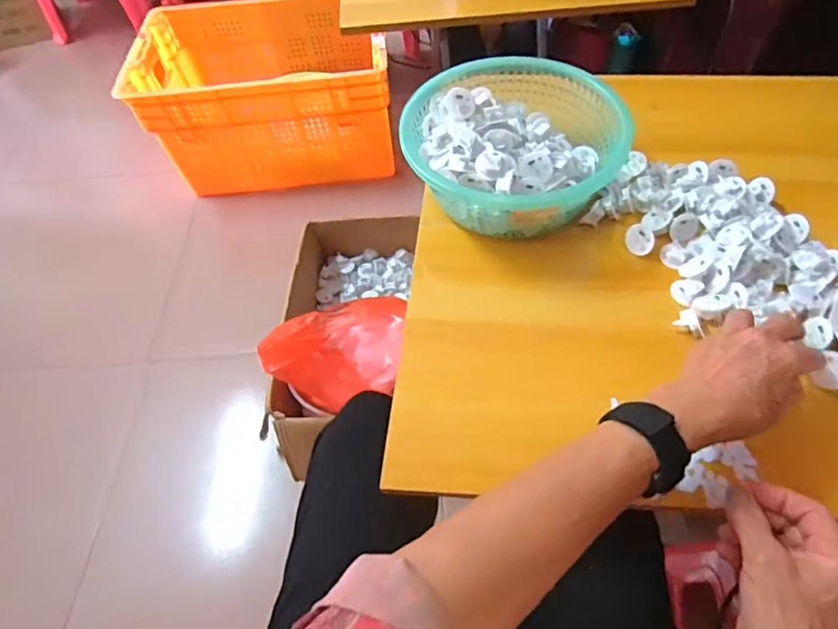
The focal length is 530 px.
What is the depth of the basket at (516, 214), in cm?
60.1
